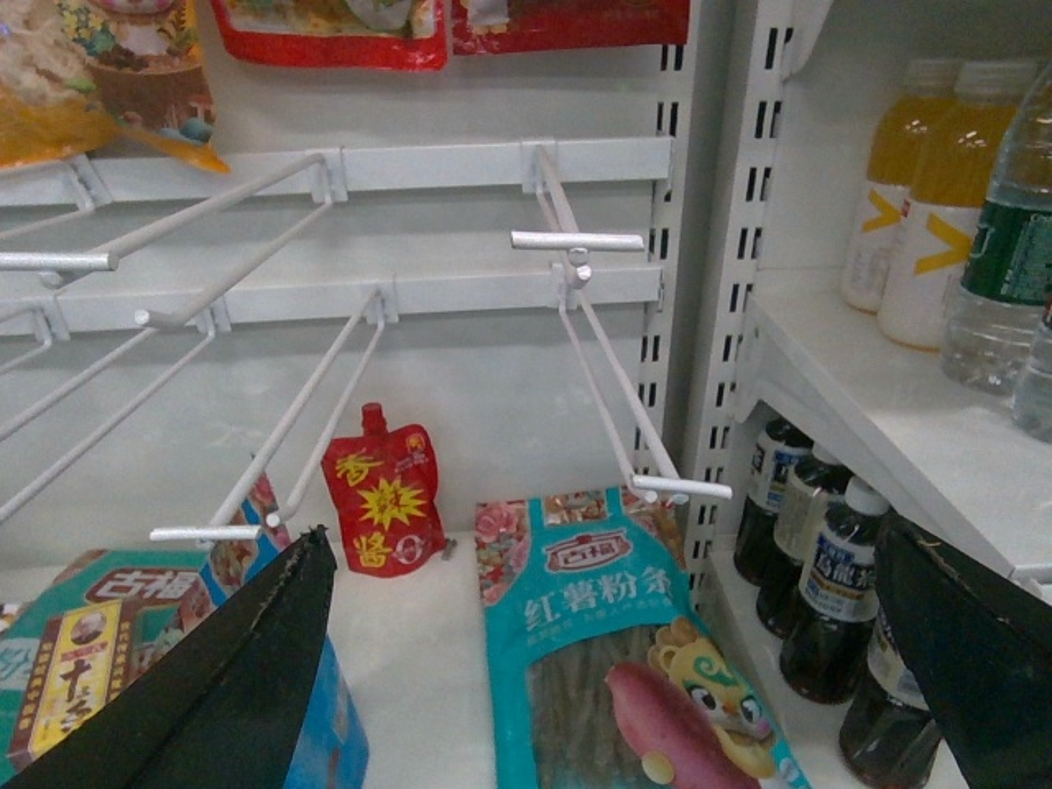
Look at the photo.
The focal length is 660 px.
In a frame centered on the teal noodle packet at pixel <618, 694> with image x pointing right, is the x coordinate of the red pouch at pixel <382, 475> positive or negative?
negative
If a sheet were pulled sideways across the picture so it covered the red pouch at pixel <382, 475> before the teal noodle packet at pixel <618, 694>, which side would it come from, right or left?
left
